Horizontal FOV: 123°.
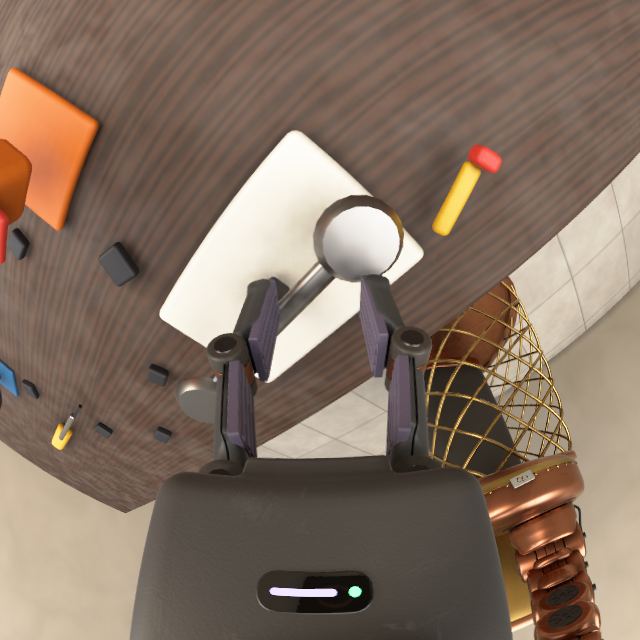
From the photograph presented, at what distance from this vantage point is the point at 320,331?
0.752 ft

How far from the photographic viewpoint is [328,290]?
20.7 cm

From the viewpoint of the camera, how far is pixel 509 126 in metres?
0.139

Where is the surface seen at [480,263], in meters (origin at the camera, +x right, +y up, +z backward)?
(0.124, 0.044, -0.205)

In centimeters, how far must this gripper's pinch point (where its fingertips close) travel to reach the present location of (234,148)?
11.6

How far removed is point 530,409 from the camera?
1.313 metres

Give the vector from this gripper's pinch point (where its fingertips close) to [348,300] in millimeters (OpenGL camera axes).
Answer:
(21, 11, -75)

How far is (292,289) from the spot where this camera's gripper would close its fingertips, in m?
0.024

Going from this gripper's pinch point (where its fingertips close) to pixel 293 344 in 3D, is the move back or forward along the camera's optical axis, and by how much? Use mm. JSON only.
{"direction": "forward", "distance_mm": 101}

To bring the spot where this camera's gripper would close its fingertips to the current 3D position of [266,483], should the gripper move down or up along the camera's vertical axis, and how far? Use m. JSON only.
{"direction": "down", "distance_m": 0.035}

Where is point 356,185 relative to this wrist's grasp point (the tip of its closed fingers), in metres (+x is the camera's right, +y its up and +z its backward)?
(0.022, 0.077, -0.027)

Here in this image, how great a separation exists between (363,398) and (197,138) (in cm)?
146.5

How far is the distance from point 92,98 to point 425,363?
0.256m

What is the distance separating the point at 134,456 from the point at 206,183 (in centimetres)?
49.7

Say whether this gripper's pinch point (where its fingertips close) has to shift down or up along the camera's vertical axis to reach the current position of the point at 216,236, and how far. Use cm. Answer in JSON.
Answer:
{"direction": "up", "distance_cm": 5.2}

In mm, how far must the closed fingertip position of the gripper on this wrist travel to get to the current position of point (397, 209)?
98

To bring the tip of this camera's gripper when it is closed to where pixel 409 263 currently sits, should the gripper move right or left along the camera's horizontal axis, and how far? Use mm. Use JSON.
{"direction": "right", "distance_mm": 61}

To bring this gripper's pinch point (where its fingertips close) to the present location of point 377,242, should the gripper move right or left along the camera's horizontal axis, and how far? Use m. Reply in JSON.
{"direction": "right", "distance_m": 0.027}

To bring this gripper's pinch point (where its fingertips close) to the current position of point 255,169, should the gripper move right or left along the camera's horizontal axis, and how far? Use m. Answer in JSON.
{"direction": "left", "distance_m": 0.040}

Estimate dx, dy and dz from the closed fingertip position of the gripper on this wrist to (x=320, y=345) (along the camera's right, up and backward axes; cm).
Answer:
(0.1, -2.4, -11.8)
